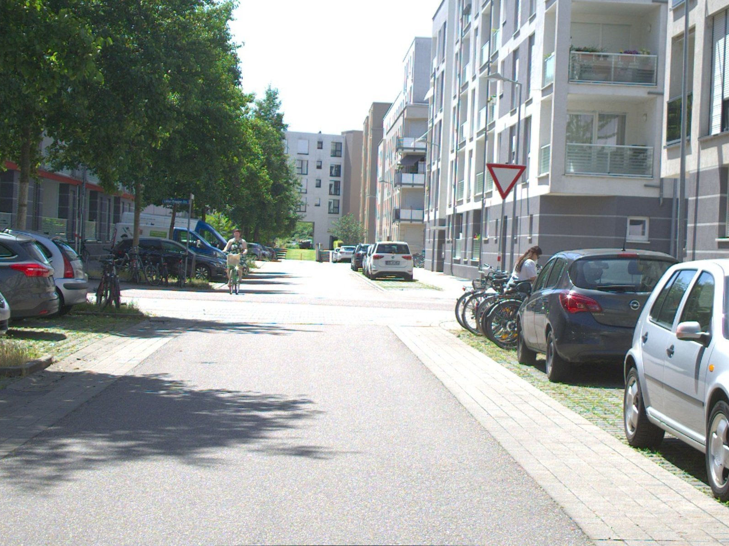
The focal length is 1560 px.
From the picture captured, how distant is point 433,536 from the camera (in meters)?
7.94

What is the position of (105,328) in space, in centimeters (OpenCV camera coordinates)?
(-403, 86, 2427)

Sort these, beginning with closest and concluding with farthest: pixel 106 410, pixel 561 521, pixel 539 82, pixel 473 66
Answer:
pixel 561 521
pixel 106 410
pixel 539 82
pixel 473 66

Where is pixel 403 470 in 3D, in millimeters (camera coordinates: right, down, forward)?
(256, 1291, 10250)

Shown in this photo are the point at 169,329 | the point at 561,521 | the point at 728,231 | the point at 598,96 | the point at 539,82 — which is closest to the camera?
the point at 561,521

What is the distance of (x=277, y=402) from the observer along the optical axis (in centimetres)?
1442

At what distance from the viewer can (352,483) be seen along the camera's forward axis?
9701 millimetres

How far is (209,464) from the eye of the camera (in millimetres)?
10382

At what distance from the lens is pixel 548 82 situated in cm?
5162

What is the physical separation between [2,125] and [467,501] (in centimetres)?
2217

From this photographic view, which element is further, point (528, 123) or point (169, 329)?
point (528, 123)

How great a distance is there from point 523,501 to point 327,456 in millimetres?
2241

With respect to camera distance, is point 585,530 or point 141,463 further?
point 141,463

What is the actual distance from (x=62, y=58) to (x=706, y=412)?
418 inches

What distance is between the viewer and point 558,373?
59.9 feet

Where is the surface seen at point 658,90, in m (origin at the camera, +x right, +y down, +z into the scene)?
(8.91, -5.51, 47.47)

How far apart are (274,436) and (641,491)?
130 inches

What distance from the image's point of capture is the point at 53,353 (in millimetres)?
18188

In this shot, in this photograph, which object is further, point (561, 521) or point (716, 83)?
point (716, 83)

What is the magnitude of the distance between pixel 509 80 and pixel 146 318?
3977 cm

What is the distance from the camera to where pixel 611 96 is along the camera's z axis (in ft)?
164

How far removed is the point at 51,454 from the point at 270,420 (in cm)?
278

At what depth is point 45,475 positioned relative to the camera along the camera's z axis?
382 inches
